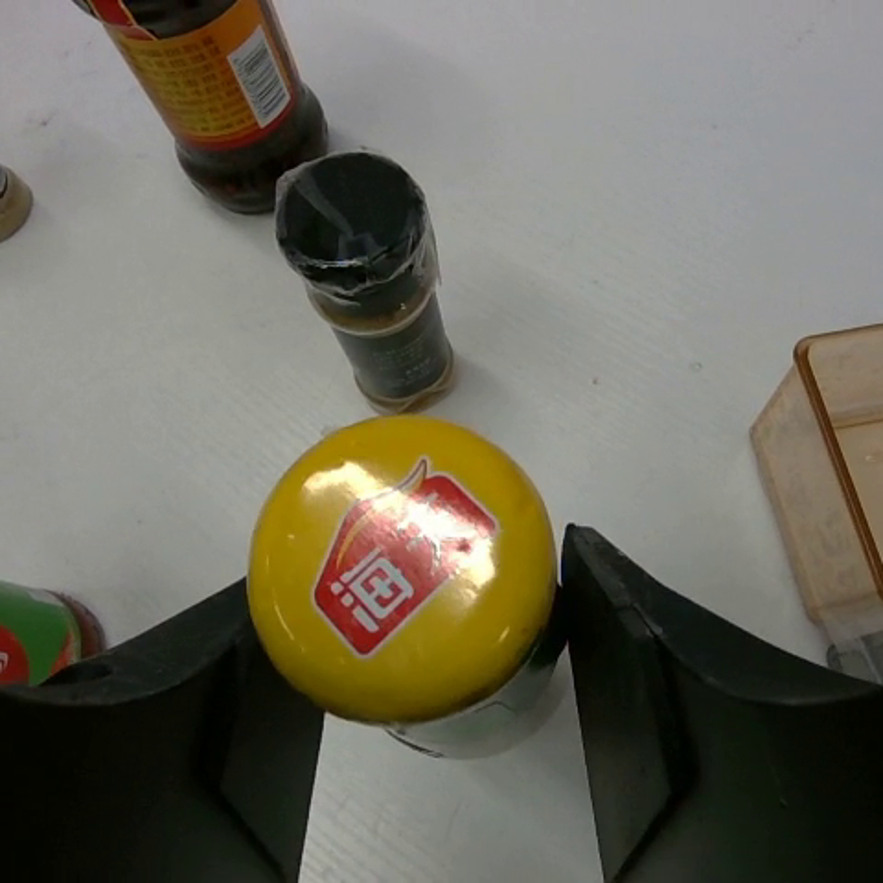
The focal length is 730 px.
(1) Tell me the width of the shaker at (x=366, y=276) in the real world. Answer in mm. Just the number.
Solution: 39
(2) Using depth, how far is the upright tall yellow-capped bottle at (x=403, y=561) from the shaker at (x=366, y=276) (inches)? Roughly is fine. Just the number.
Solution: 5
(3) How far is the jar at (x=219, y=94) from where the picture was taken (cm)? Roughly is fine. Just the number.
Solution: 26
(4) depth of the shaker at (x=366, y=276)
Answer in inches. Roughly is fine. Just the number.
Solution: 7
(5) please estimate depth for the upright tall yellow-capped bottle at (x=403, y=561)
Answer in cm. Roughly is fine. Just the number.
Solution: 9
